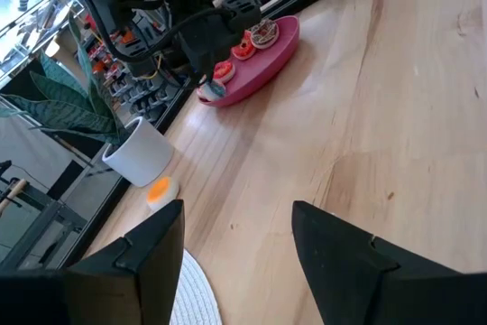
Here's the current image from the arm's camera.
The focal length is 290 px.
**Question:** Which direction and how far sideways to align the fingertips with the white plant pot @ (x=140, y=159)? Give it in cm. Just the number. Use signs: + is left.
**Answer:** +12.4

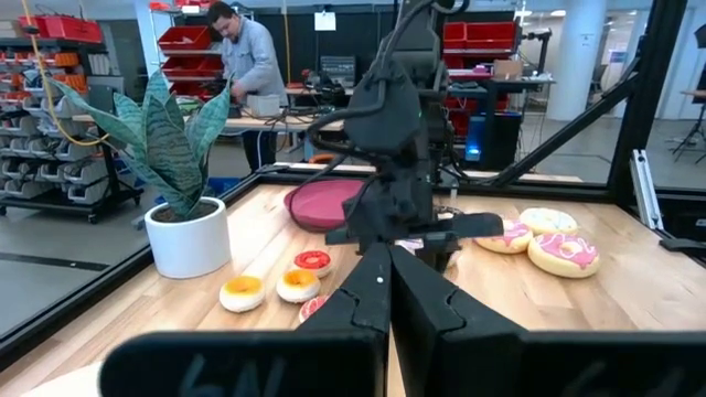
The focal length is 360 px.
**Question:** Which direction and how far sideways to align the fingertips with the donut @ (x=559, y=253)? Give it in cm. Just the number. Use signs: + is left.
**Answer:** -24.5

